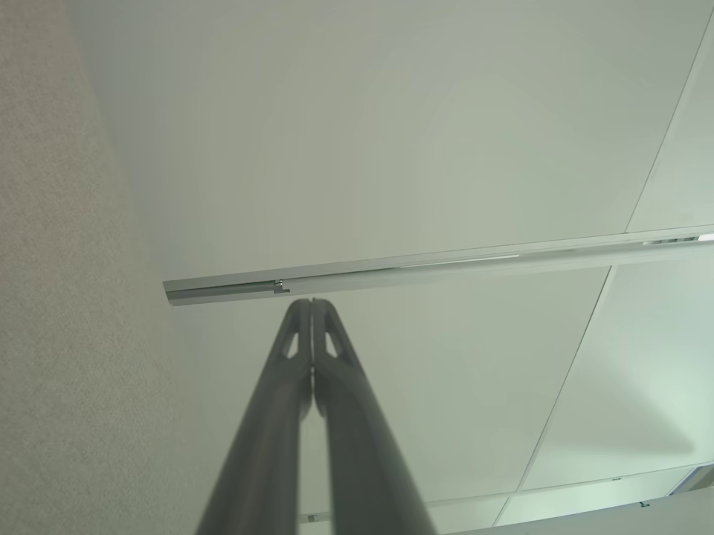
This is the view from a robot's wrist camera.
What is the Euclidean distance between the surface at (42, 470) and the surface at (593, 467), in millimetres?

Approx. 1552 mm.

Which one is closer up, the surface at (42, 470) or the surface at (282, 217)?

The surface at (42, 470).

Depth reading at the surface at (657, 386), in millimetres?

Approx. 1123 mm.

